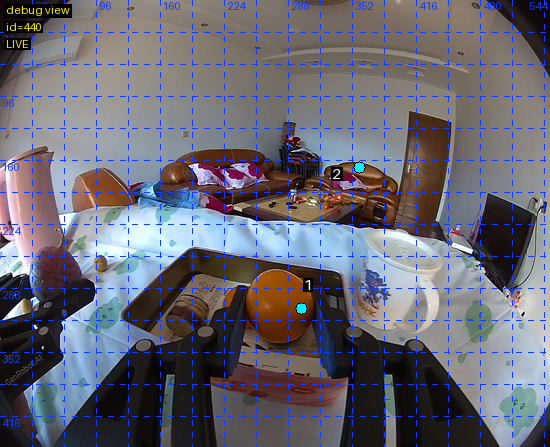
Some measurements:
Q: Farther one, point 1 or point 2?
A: point 2
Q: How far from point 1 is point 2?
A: 3.94 meters
